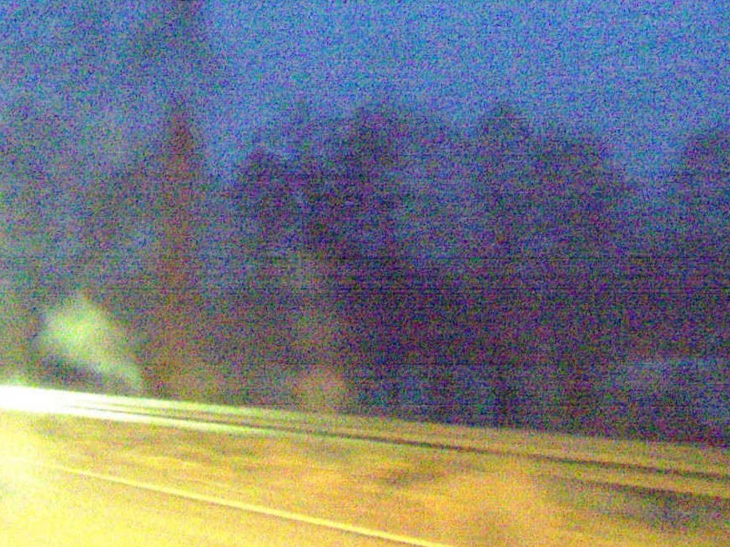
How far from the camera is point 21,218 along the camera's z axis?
53597mm

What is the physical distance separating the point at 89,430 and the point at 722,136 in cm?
4073

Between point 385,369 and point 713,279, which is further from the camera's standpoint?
point 385,369

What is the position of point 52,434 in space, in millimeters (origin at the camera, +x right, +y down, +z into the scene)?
(-4594, 2306, 12091)

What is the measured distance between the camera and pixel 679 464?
130ft

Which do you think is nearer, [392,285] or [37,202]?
[392,285]

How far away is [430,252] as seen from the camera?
5465 centimetres

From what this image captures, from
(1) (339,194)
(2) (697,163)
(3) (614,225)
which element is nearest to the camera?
(3) (614,225)

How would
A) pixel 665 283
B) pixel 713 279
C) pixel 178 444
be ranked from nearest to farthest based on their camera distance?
1. pixel 178 444
2. pixel 665 283
3. pixel 713 279

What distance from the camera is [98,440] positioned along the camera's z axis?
10984mm

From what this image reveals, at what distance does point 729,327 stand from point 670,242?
19.4m

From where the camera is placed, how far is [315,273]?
55620 millimetres

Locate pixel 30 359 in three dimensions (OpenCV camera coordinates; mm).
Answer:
(-24345, 6119, 60200)

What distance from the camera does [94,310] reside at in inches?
2239

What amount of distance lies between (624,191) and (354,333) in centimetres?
2649

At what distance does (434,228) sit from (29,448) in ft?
122

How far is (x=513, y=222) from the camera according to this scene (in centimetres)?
2899

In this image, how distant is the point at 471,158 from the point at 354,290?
437 inches

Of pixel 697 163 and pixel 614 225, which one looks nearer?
pixel 614 225

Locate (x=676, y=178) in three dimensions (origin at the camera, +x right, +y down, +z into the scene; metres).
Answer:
(16.61, -4.87, 44.83)

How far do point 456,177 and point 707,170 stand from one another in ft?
45.5

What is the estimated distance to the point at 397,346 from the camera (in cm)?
4932

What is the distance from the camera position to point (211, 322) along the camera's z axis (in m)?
58.0
